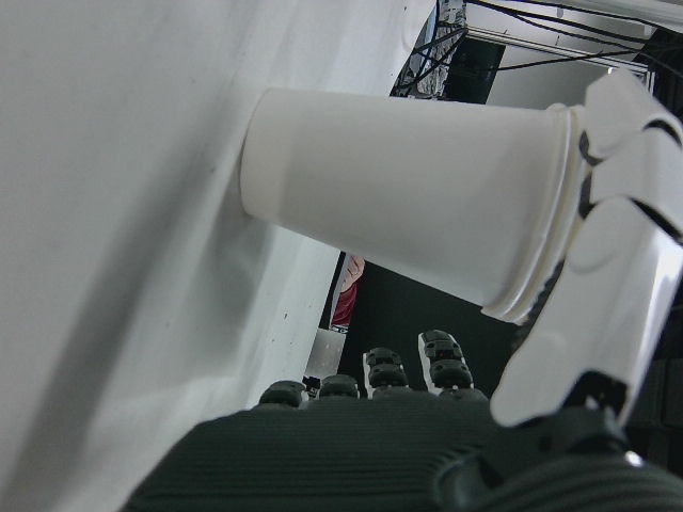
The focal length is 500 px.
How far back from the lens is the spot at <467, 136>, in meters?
0.170 meters
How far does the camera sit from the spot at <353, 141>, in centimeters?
18.0 centimeters
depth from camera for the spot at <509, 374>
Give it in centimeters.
9.3 centimeters
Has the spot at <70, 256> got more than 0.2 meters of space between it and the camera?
No
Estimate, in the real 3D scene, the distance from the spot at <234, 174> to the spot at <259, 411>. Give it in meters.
0.110 meters
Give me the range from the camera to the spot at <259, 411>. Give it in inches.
4.1 inches
